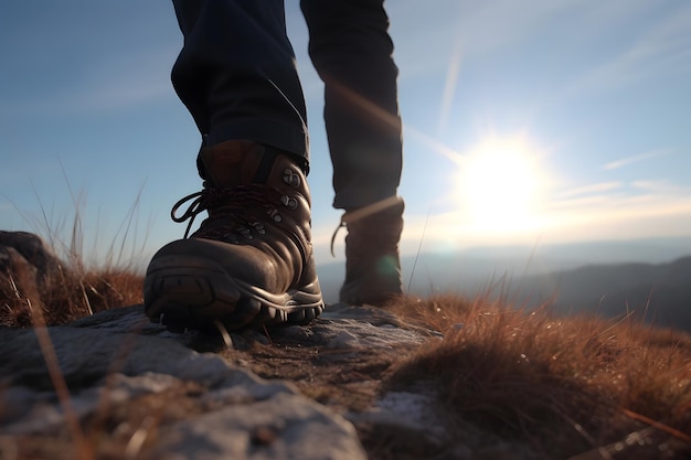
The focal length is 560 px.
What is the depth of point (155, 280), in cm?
56.4
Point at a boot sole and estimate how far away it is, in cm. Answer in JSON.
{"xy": [219, 297], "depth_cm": 56.2}
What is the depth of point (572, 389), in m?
0.481
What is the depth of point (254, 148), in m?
0.718
